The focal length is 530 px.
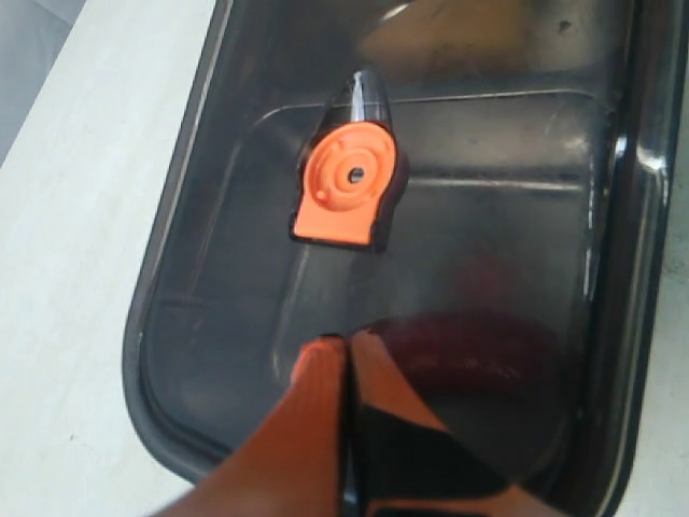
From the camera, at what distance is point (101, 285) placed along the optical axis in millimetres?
290

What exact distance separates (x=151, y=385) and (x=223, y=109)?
0.103 metres

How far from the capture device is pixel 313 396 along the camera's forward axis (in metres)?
0.088

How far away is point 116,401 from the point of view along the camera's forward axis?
25.7cm

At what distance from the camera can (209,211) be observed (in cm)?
19.6

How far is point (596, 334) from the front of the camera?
0.367 feet

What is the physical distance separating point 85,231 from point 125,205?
0.106 ft

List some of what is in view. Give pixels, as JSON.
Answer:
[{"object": "sausage", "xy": [490, 350]}]

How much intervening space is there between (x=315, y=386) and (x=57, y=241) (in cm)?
28.7

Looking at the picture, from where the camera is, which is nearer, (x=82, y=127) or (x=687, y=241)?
(x=687, y=241)

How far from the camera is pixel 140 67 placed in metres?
0.343

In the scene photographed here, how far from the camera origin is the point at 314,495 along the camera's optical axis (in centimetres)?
6.2

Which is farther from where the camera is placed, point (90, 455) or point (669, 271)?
point (90, 455)

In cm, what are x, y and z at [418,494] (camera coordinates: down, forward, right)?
(3.0, 6.2, 0.9)

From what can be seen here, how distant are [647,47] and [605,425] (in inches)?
3.29

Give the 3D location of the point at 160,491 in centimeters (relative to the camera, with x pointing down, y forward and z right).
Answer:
(10.9, 22.7, -7.7)

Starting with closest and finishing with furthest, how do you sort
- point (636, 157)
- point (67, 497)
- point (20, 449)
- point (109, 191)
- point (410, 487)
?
point (410, 487), point (636, 157), point (67, 497), point (20, 449), point (109, 191)

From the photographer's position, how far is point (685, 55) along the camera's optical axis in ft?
0.388
